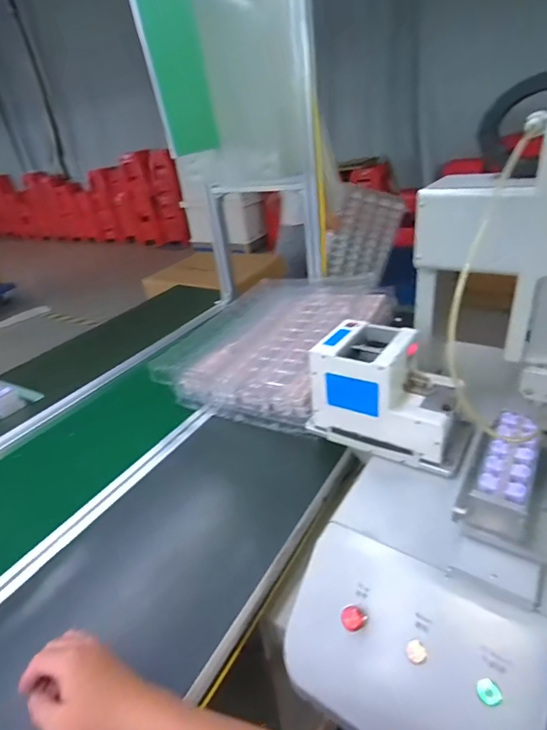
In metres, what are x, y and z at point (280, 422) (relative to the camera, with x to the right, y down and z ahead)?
(0.012, 0.110, 0.797)

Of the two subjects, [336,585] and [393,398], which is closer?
[336,585]

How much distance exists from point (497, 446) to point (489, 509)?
0.090 m

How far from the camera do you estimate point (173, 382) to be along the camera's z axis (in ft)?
2.885

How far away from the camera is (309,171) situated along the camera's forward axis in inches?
42.89

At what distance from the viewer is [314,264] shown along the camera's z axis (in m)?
1.199

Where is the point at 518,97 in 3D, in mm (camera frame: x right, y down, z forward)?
(304, -331, 517)

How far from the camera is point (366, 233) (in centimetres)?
230.9

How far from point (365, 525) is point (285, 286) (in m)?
0.805

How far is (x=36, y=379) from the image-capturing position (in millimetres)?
1304

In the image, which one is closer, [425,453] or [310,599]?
[310,599]

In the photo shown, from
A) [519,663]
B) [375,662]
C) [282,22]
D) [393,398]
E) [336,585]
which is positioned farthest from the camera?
[282,22]

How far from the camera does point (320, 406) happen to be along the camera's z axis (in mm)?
668

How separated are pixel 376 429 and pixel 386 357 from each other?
0.113 metres

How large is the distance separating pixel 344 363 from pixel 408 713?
40.2 centimetres

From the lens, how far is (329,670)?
0.471m

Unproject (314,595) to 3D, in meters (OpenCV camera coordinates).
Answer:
(0.050, 0.281, 0.509)

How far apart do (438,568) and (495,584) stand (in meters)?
0.059

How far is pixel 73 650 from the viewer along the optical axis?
1.419 ft

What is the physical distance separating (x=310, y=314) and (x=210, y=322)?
258mm

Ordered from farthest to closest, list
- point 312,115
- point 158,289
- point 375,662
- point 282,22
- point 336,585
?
point 158,289 > point 312,115 > point 282,22 > point 336,585 > point 375,662

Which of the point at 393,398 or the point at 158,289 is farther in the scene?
the point at 158,289

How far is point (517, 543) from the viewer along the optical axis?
1.489 ft
